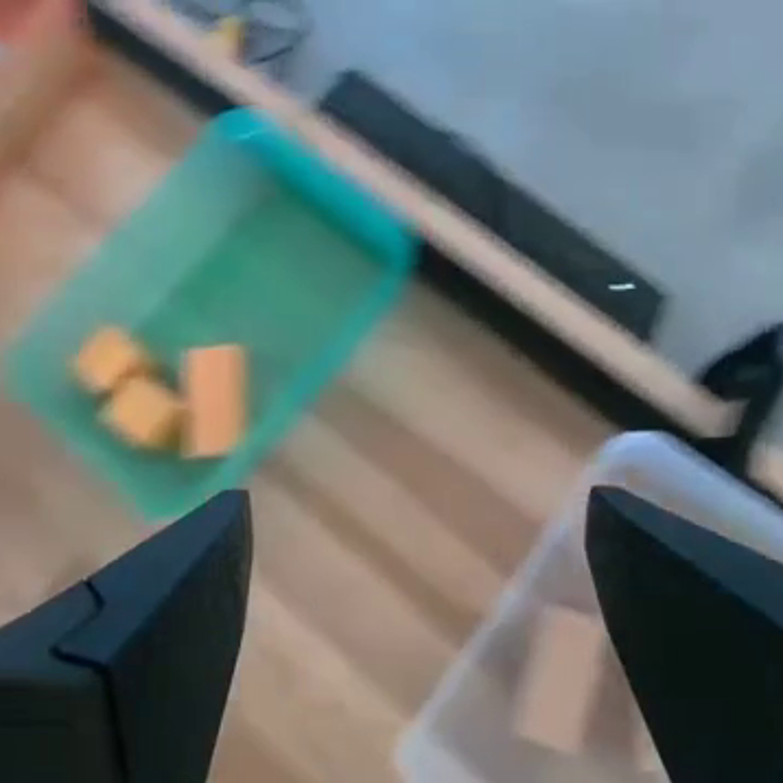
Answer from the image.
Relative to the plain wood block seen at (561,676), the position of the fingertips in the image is higher.
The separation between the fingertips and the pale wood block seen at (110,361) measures 318 mm.
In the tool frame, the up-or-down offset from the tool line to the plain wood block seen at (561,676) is 185 mm down.
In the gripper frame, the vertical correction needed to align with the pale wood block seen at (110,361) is 64 mm down.
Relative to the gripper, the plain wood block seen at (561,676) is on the right.
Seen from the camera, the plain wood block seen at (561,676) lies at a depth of 333 mm.
